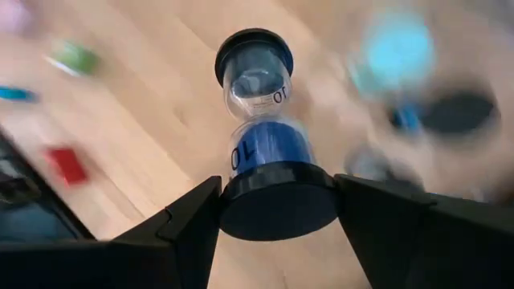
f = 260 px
From the image, the width of the black cap at (x=277, y=197) is estimated at four centimetres.
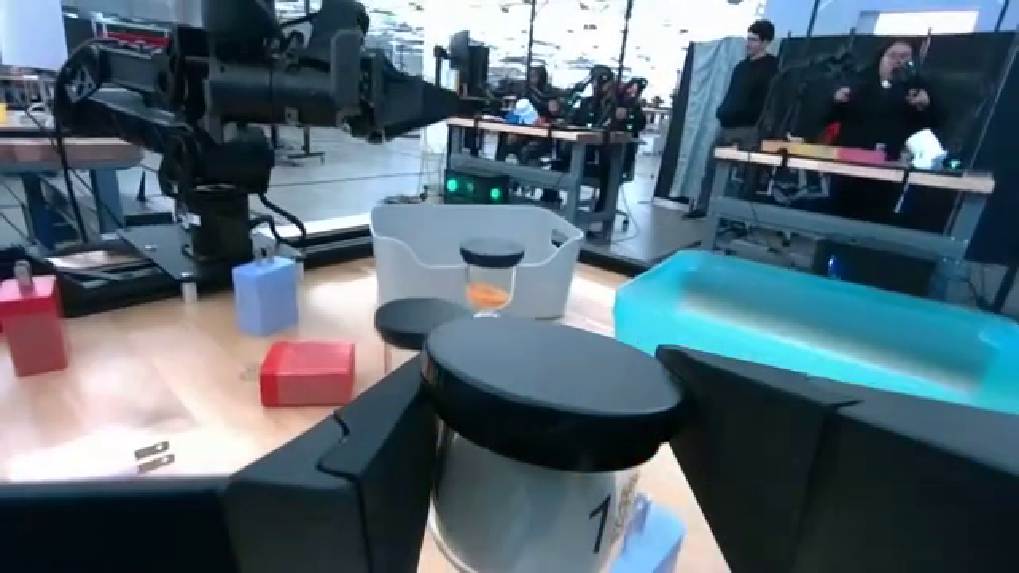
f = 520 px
From the image, the width of the red block at (x=306, y=374) is estimated at six centimetres.
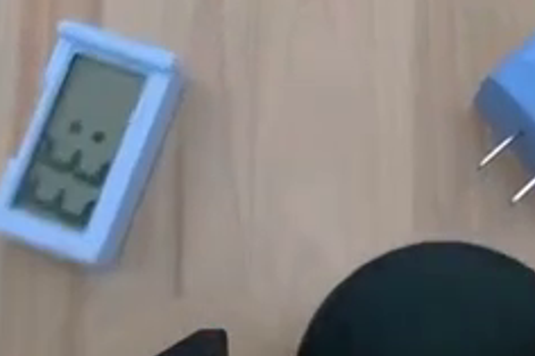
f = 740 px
From the image, the width of the small white timer is estimated at three centimetres.
